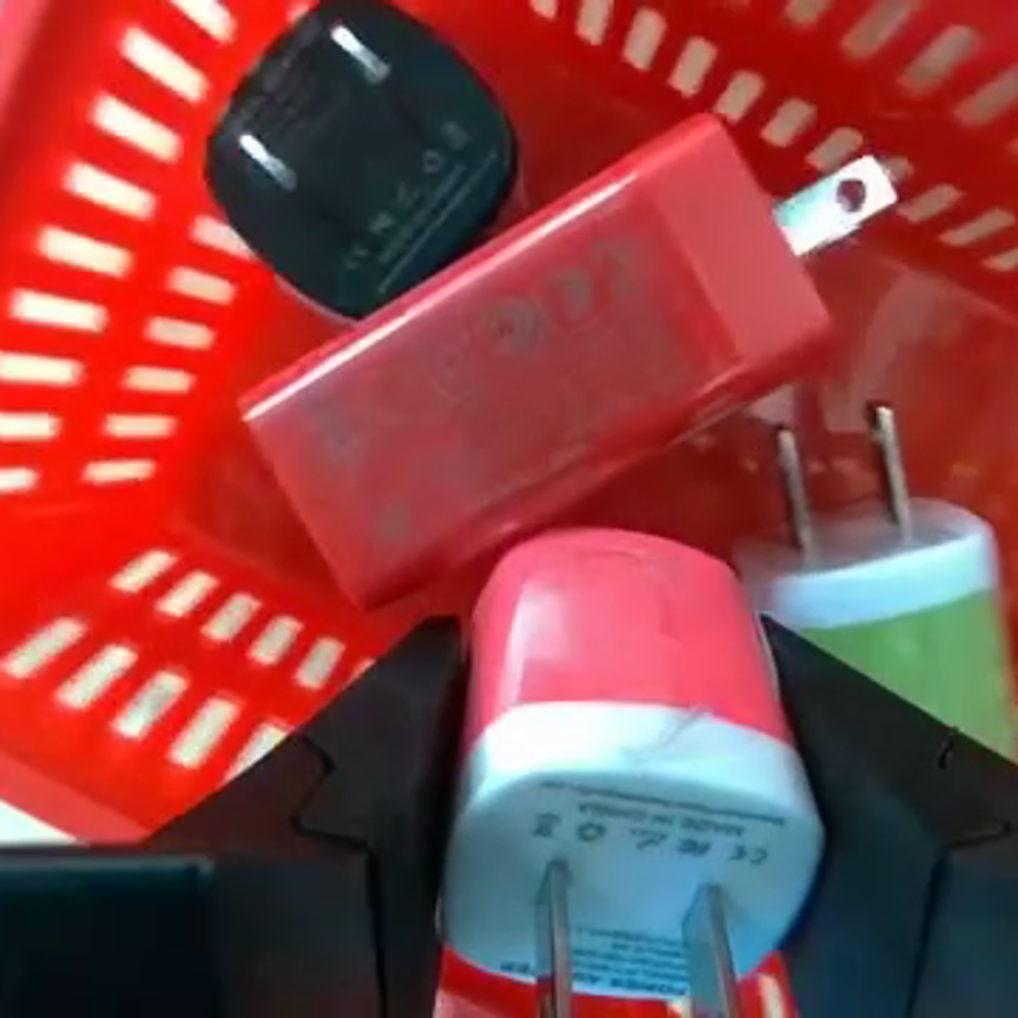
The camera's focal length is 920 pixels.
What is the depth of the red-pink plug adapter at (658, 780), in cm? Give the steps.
Physical size ≈ 2.8 cm
Opposite edges: (464, 760), (810, 796)
Apparent size = √((810 - 464)² + (796 - 760)²) = 348 px
Depth = focal length × physical size / apparent size = 920 × 2.8 / 348 = 7.4 cm
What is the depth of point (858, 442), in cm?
13.1
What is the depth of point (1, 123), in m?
0.081
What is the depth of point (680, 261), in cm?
8.6
